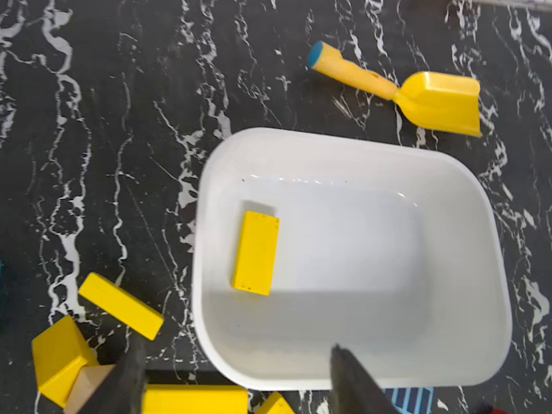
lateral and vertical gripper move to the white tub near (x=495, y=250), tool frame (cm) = right: 20.0 and down: 7.6
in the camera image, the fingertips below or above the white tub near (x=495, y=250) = below
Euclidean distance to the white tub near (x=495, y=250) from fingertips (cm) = 25.9
